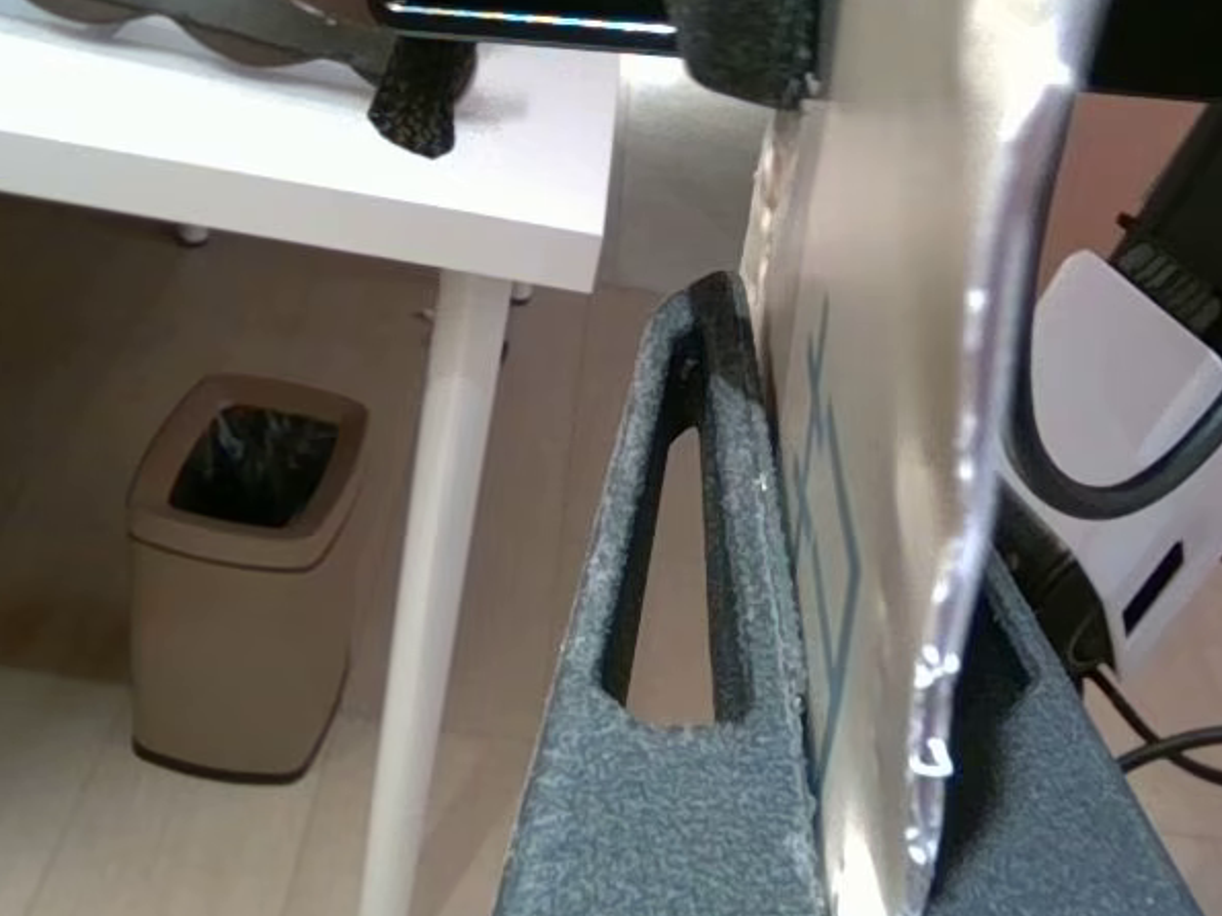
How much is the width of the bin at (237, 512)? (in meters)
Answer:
0.167
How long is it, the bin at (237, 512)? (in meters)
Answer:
0.347
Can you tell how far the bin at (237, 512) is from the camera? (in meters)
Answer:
1.105
